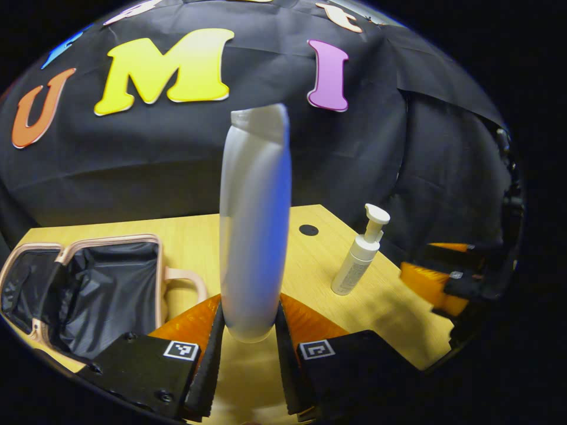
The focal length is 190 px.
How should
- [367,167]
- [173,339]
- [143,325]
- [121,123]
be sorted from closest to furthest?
[173,339]
[143,325]
[121,123]
[367,167]

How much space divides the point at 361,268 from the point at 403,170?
62.4 cm

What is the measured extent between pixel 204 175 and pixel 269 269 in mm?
408

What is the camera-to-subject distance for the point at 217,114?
35.5 centimetres

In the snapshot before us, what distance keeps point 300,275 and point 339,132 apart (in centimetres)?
45.8

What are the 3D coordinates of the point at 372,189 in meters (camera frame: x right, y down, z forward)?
(0.355, -0.102, 0.673)

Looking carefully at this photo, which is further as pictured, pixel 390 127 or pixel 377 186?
pixel 377 186

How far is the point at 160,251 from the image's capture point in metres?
0.248

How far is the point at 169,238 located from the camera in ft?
1.225

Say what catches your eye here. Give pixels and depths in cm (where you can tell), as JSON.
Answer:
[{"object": "white tube", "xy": [254, 218], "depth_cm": 7.6}, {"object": "open suitcase", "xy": [95, 288]}]

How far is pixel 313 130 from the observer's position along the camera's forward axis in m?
0.472

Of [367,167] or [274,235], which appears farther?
[367,167]

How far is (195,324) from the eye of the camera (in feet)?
0.270

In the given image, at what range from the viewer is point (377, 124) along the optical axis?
1.728ft

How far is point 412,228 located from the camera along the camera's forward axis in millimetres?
626

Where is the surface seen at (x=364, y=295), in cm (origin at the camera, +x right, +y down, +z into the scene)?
(16.3, 17.9, 30.8)

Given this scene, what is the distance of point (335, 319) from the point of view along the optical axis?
0.254m

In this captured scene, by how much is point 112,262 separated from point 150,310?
0.526 ft
